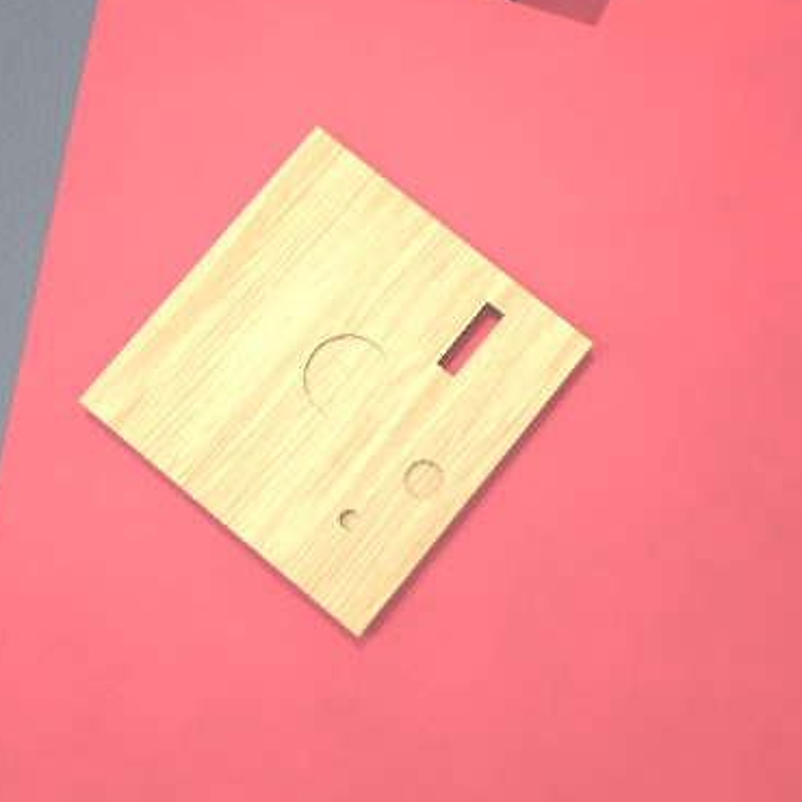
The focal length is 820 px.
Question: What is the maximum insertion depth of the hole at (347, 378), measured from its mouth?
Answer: 0.004 m

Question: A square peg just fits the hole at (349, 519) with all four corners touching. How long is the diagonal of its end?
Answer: 0.012 m

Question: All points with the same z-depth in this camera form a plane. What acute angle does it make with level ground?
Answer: 6°

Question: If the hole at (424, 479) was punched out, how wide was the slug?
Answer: 0.023 m

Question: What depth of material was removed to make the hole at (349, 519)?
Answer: 0.007 m

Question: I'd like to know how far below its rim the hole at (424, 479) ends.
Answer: 0.006 m

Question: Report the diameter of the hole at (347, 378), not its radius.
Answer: 0.051 m

